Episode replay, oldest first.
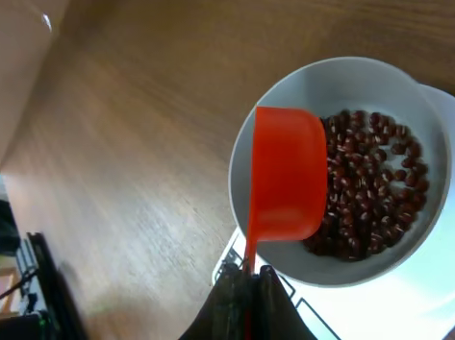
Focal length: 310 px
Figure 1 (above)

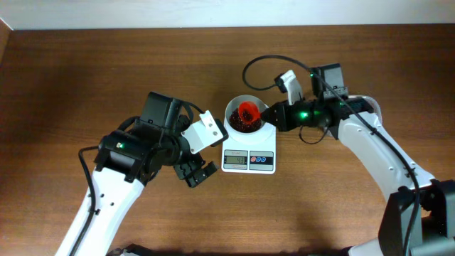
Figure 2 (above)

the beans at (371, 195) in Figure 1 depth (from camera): 0.181 metres
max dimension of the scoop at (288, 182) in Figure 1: 0.059 metres
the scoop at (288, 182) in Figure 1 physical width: 0.032 metres
